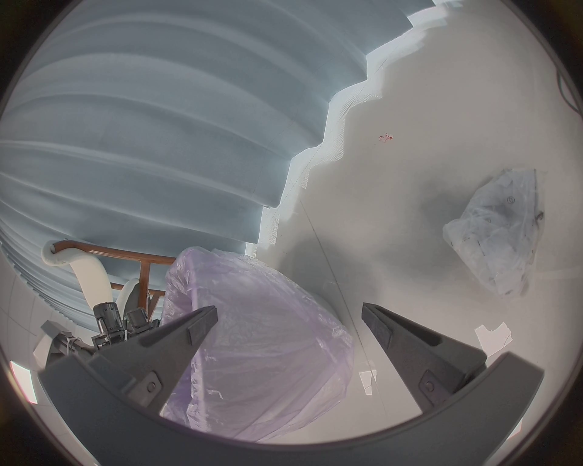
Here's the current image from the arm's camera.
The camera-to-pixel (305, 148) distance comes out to 388 millimeters.
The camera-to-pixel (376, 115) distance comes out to 245 millimeters.
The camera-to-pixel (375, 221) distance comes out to 233 millimeters.
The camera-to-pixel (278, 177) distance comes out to 443 millimeters.
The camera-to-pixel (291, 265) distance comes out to 407 millimeters.
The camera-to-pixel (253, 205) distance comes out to 544 millimeters.
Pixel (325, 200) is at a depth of 348 millimeters.
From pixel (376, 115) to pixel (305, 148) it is 197 millimeters.
